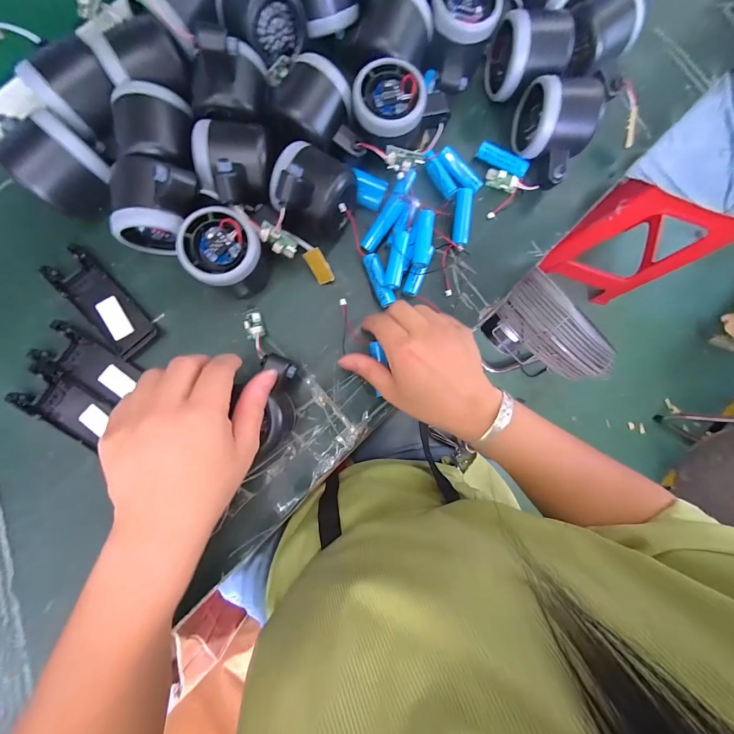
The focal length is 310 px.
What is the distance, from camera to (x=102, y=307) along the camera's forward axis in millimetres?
273

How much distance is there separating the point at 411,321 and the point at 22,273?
1.102ft

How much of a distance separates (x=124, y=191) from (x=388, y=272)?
0.209m

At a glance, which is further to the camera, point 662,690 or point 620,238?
point 620,238

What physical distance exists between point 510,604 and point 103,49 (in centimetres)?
44.8

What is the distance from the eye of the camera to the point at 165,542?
164mm

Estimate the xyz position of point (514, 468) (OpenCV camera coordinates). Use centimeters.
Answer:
(12.4, 8.6, 26.5)

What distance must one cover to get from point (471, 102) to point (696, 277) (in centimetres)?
132.4

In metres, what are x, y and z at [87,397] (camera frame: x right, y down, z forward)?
(-0.242, 0.026, 0.272)

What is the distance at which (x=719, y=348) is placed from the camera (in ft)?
3.457

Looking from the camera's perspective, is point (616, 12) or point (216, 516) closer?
point (216, 516)

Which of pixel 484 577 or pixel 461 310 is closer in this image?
pixel 484 577

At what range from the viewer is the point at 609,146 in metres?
0.311

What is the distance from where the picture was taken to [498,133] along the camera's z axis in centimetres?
31.0

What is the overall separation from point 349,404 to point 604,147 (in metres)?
0.359

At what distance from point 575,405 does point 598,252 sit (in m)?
0.563

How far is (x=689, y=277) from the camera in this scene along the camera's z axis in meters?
1.119

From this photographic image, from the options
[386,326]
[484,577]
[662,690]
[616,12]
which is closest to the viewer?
[662,690]

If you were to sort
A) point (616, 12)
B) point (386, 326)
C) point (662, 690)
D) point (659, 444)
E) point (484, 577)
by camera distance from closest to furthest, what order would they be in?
1. point (662, 690)
2. point (484, 577)
3. point (386, 326)
4. point (616, 12)
5. point (659, 444)

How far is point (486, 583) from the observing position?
6.76 inches

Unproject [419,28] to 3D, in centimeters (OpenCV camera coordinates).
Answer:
(4.5, -28.6, 26.5)

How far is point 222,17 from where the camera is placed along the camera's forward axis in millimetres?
259

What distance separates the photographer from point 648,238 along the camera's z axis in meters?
1.007
